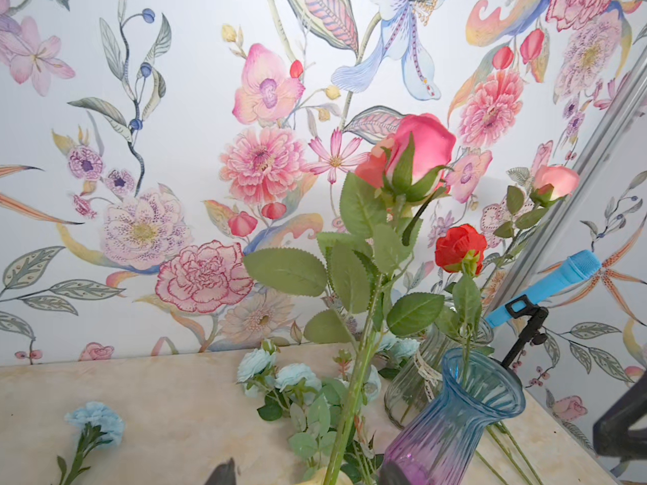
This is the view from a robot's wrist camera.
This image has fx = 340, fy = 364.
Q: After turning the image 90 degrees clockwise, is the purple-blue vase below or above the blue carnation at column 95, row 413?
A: below
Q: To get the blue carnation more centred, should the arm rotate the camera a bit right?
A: no
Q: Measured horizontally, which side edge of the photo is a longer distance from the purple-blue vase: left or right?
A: left
